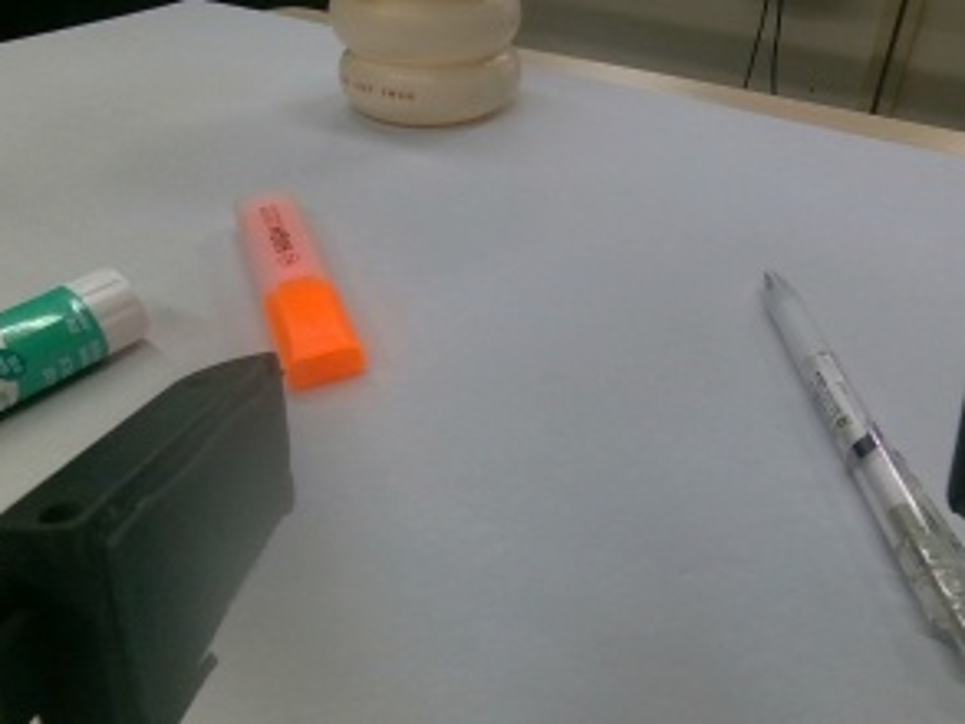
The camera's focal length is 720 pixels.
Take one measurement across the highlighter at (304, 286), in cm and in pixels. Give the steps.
Physical size ≈ 2.1 cm
Edges: (266, 299), (328, 278)
Size in the image = √((328 - 266)² + (299 - 278)²) = 65 px
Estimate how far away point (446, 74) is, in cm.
36.9
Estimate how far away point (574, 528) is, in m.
0.176
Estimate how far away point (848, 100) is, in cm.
141.5
